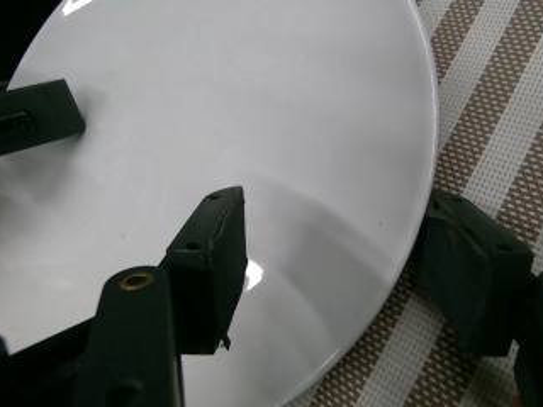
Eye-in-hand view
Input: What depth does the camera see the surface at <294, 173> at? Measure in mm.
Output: 114 millimeters.
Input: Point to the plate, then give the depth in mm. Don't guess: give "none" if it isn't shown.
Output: <223, 94>, 153 millimeters
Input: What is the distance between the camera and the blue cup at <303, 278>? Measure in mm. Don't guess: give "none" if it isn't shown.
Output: none
